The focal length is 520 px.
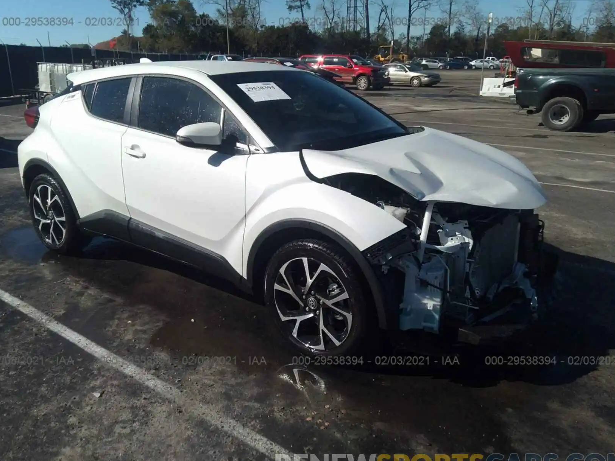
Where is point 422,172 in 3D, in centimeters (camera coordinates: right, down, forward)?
(68, -35, 313)

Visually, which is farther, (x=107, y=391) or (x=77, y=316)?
(x=77, y=316)

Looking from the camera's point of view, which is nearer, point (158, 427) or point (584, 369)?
point (158, 427)

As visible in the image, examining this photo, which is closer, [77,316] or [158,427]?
[158,427]

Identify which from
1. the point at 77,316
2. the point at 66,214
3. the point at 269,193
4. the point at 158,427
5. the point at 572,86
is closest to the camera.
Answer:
the point at 158,427

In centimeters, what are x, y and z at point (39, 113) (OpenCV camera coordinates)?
(-256, -112, 485)

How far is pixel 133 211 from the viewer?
400cm

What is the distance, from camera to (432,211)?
2999mm

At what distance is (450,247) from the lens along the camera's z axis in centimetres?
290

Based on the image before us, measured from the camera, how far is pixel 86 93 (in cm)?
447

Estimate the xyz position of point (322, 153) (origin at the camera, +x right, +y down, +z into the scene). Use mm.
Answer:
(90, -473, 3195)

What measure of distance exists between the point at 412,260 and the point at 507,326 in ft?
2.10

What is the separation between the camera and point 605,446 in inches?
105

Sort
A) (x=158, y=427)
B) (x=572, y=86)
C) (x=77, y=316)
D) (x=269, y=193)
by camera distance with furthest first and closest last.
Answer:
(x=572, y=86) → (x=77, y=316) → (x=269, y=193) → (x=158, y=427)

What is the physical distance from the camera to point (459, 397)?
9.86 feet

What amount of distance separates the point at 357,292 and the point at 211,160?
135 cm

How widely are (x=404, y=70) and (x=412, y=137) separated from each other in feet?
109

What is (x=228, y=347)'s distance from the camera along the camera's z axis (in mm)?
3473

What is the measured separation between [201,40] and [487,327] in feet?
189

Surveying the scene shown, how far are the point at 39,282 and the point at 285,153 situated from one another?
2.59m

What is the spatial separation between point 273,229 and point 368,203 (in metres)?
0.61

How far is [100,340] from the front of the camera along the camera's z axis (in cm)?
352

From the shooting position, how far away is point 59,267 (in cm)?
467
